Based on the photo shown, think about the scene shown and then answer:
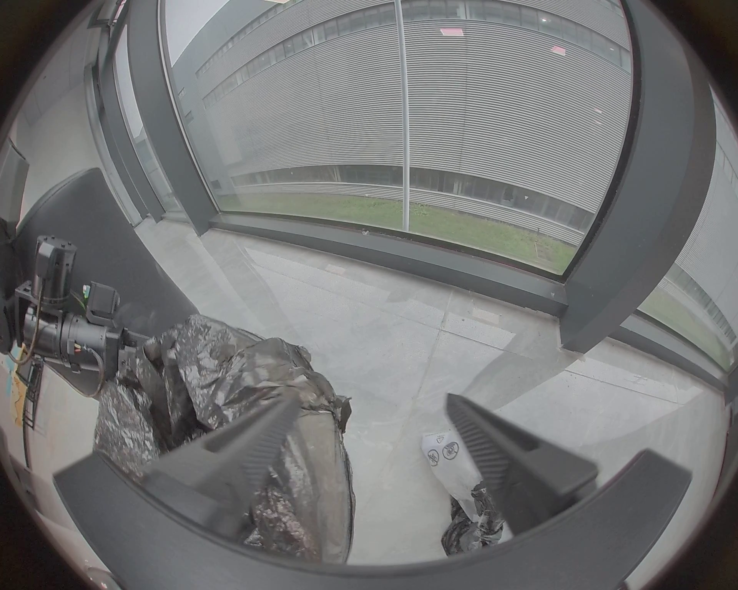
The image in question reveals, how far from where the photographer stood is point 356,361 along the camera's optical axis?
0.348 metres

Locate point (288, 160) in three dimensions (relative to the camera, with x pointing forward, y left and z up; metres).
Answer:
(0.486, 0.233, 0.393)

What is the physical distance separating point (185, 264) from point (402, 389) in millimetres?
948

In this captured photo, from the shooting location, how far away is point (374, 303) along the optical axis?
431 mm

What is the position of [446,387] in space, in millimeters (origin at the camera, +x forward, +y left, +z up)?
(301, -129, -151)

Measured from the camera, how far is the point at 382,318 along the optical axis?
403 mm

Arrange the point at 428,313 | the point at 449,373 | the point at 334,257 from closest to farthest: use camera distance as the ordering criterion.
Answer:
1. the point at 449,373
2. the point at 428,313
3. the point at 334,257

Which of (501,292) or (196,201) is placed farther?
(196,201)

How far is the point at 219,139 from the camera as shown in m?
0.512

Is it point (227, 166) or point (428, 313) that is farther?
point (227, 166)

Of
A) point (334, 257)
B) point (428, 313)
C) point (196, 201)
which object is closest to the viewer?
point (428, 313)

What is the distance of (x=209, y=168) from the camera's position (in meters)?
0.652

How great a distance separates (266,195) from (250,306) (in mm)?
434

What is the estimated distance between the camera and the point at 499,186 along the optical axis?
0.316 metres

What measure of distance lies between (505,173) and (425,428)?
0.465 m

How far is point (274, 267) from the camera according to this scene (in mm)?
551

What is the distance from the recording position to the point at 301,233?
57.8 cm

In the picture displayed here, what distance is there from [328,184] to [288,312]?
0.353 m

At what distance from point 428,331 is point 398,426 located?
0.594ft

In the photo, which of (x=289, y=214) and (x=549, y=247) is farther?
(x=289, y=214)

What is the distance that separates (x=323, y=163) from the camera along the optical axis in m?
0.454

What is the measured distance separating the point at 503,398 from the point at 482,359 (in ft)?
0.254

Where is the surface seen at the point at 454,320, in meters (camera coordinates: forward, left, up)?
(0.383, -0.171, -0.048)
